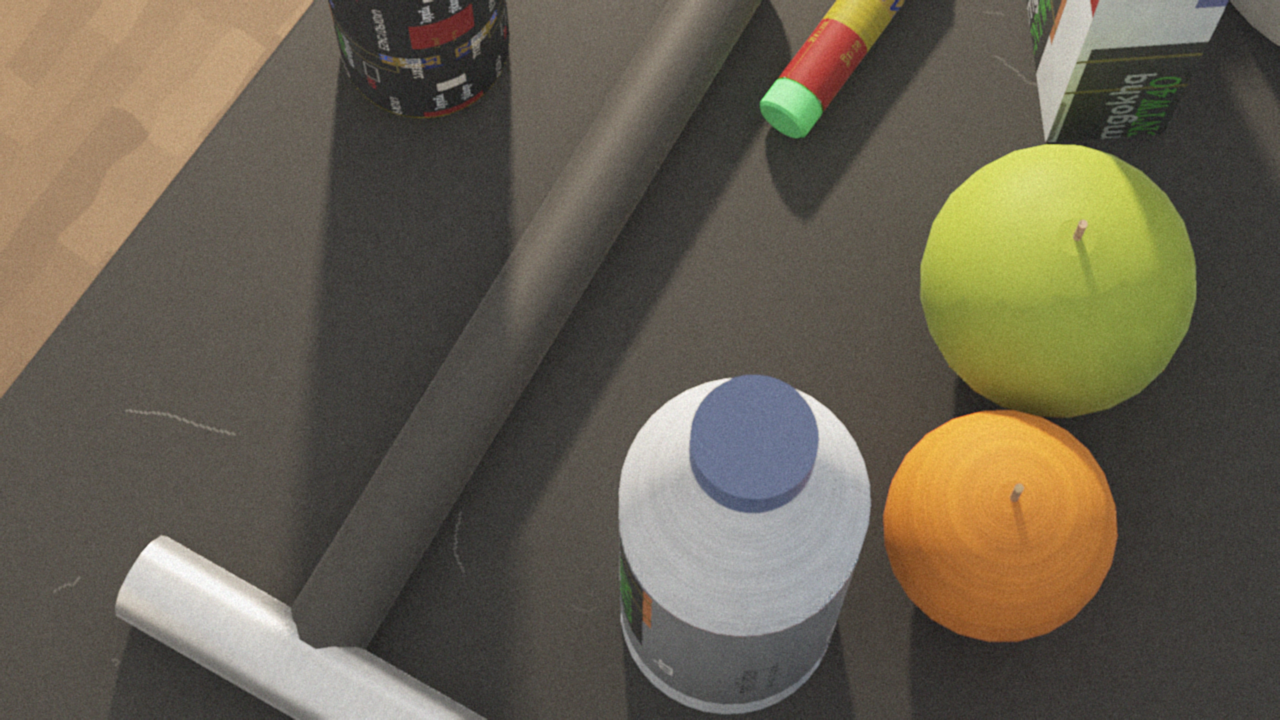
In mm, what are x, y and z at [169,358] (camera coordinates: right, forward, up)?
(-142, 814, 0)

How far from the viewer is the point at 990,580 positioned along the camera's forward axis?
0.739 meters

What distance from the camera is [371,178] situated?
0.833 meters

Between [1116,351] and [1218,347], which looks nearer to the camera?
[1116,351]

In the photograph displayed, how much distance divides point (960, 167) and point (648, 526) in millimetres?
223

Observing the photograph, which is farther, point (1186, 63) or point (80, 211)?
point (80, 211)

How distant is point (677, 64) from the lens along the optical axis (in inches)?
32.20

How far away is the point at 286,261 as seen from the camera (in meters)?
0.824

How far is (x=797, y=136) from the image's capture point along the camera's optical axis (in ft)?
2.730

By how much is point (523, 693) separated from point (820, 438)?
168 millimetres

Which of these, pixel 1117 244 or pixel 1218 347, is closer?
pixel 1117 244

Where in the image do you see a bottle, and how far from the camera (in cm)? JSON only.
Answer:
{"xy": [738, 541], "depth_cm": 64.4}

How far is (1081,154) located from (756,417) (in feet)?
0.623

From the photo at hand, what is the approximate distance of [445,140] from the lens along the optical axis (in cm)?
83.7

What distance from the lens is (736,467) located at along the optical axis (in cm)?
62.1

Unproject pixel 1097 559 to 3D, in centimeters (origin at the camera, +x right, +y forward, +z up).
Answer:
(12.7, 74.8, -5.5)

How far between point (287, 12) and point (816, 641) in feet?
3.550

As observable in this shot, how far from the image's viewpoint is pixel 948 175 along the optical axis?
0.834 meters
